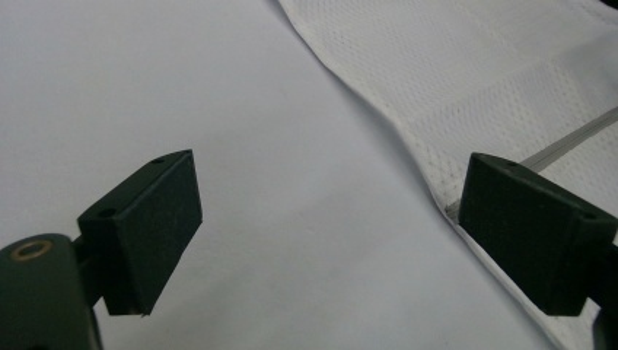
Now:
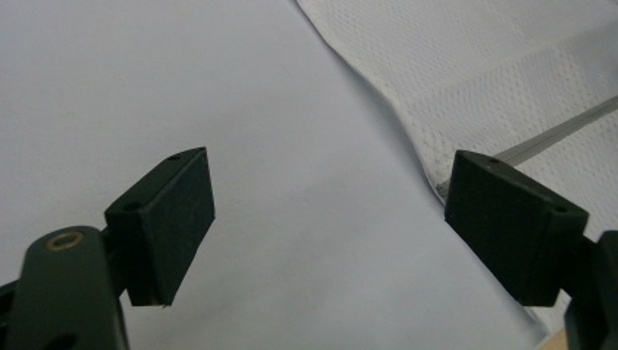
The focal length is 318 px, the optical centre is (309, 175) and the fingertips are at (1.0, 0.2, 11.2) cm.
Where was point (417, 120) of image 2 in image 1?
[420, 140]
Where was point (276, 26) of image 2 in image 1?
[271, 49]
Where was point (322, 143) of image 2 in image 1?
[323, 166]
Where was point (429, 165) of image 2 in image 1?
[435, 186]
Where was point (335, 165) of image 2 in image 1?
[338, 189]
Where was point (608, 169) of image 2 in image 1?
[614, 183]
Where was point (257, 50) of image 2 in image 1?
[252, 72]
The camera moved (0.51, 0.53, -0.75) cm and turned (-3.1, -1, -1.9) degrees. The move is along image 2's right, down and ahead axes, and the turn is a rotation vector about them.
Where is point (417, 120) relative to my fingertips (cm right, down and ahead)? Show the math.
Match in image 1: (420, 140)
Lens distortion: small
With the camera's turn undone = (420, 140) rotated by (3.1, 1, 1.9) degrees = (428, 126)
Parallax in x = 428 - 417 = 11 px
Pixels from centre = 428 - 309 = 119 px
Depth = (focal length * move right - pixels from centre * move ahead) / parallax = (318 * 0.51 - 119 * (-0.75)) / 11 = (162.18 - (-89.25)) / 11 = 251.43 / 11 = 22.9 cm
Right of the camera = (x - centre x) * depth / focal length = (417 - 309) * 22.9 / 318 = 7.8 cm
Down from the camera = (y - centre y) * depth / focal length = (120 - 175) * 22.9 / 318 = -4.0 cm
Offset = (right, down, depth) - fingertips = (7.8, -4.0, 22.9) - (1.0, 0.2, 11.2) = (6.8, -4.2, 11.7) cm
Between the fingers? no
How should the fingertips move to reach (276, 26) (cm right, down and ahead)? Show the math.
Match in image 1: (271, 49)
Lens distortion: small
With the camera's turn undone = (271, 49) rotated by (3.1, 1, 1.9) degrees = (280, 28)
Parallax in x = 280 - 276 = 4 px, too small to triangulate
Depth by eye ~ 24.1 cm
Right of the camera = (x - centre x) * depth / focal length = (276 - 309) * 24.1 / 318 = -2.5 cm
Down from the camera = (y - centre y) * depth / focal length = (26 - 175) * 24.1 / 318 = -11.3 cm
Offset = (right, down, depth) - fingertips = (-2.5, -11.3, 24.1) - (1.0, 0.2, 11.2) = (-3.5, -11.5, 12.9) cm
Between the fingers? no
